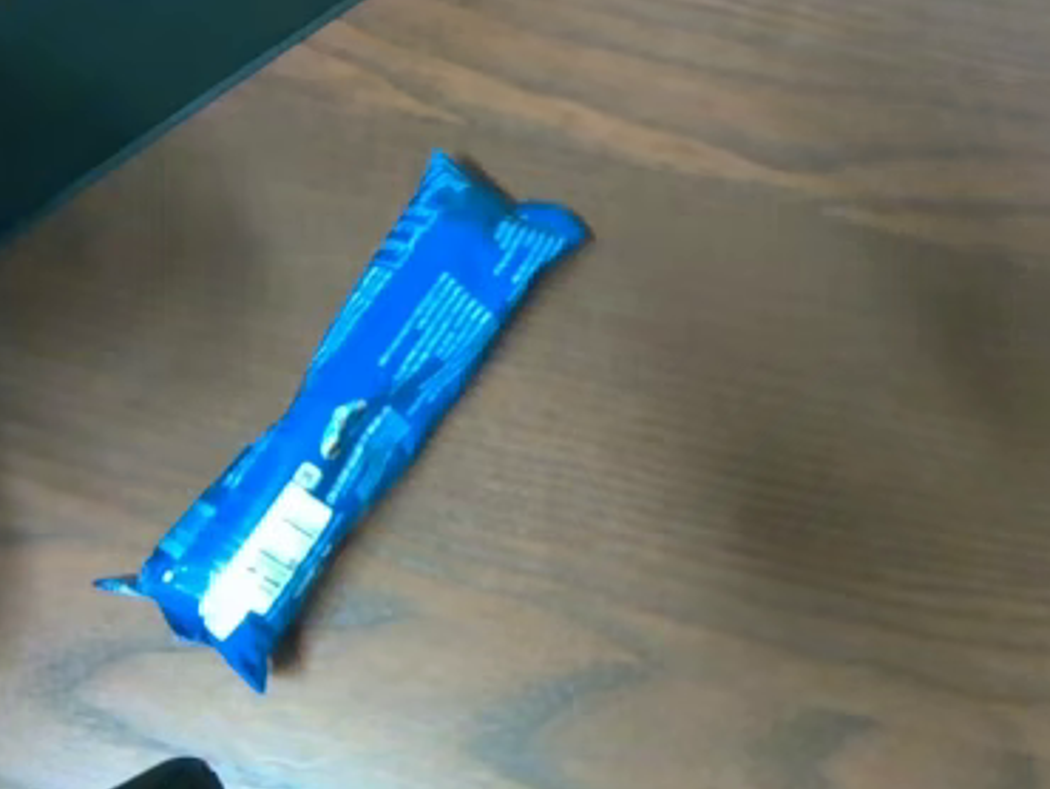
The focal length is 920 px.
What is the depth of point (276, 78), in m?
0.341
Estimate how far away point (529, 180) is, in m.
0.341
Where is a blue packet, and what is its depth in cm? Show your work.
Pixel: (466, 254)
Endpoints: (181, 635), (497, 191)
Apparent size = √((497 - 181)² + (635 - 191)²) = 545 px
Actual size ≈ 16.7 cm
Depth = focal length × actual size / apparent size = 920 × 16.7 / 545 = 28.2 cm
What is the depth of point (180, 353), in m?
0.315
